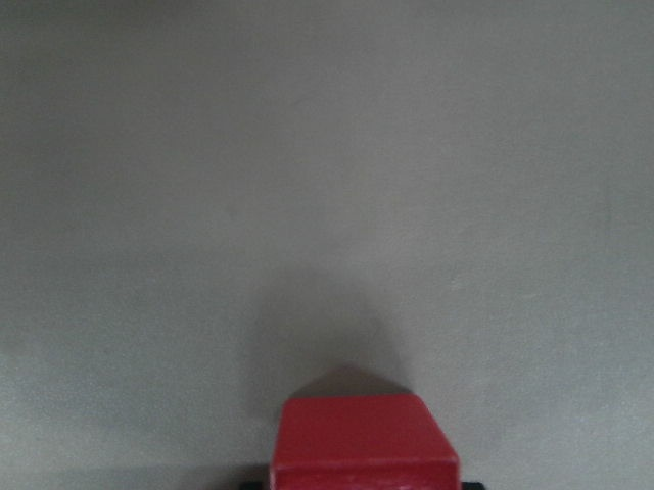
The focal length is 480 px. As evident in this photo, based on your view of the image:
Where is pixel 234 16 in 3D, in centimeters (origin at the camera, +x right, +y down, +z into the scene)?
(-3.3, -8.1, 16.7)

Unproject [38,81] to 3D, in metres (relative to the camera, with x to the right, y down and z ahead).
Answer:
(-0.101, -0.059, 0.166)

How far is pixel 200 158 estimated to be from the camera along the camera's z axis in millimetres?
169

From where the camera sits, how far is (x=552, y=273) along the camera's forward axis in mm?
174

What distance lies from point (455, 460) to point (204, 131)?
0.132m

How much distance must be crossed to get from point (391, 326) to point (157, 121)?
0.111m

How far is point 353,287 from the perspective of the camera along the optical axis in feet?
0.565

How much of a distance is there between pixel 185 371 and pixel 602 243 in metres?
0.159

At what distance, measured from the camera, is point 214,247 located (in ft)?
0.559

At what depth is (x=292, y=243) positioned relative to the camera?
0.561 ft

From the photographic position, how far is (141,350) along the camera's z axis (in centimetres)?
17.1

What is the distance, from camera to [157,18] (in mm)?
166

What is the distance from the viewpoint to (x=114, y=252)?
0.555 feet

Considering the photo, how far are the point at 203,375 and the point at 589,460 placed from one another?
0.147 meters

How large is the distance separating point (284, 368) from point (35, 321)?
9.0 centimetres

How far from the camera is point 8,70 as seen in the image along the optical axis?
165 millimetres

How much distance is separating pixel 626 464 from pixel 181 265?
18.2 cm

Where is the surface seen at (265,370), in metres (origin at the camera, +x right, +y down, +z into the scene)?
(-0.023, 0.044, 0.172)
